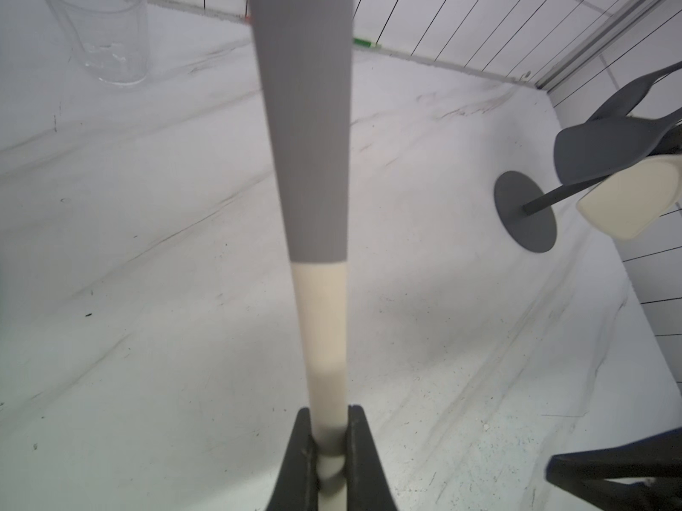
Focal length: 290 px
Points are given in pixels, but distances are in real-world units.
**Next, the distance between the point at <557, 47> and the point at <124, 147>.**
80.7 cm

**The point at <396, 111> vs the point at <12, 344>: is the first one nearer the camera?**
no

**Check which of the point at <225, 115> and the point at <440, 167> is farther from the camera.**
the point at <440, 167>

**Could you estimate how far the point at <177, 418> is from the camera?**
21.7 cm

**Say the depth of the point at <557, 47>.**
61.6 cm

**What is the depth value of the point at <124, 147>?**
25.6 cm

